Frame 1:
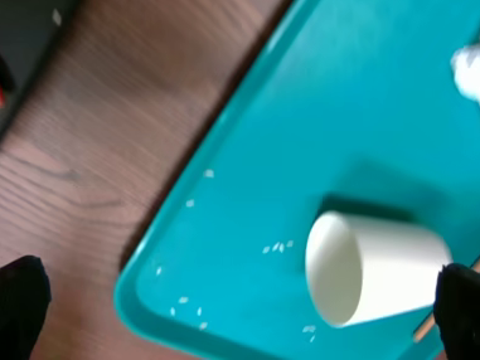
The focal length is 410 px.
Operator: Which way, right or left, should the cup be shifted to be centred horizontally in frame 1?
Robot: left
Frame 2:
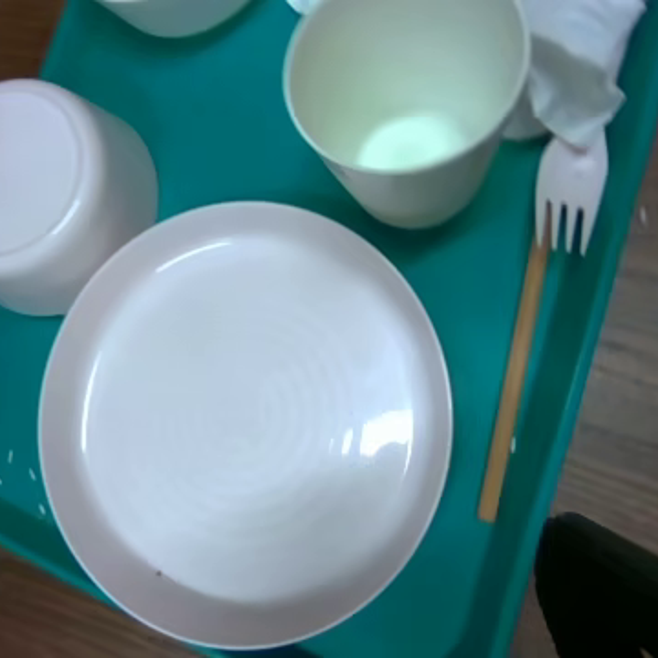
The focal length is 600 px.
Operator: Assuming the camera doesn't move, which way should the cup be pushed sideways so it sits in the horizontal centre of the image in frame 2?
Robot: right
